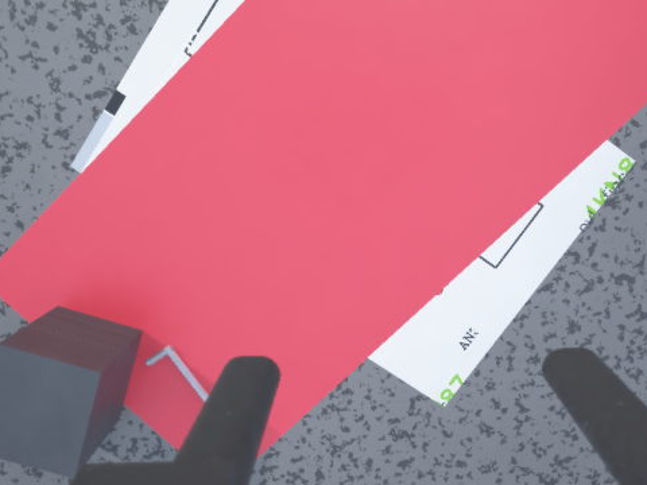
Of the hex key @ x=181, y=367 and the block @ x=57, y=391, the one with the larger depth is the hex key.
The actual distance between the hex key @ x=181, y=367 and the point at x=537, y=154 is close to 10.9 in.
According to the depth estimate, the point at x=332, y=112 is 14.4 in from the camera.
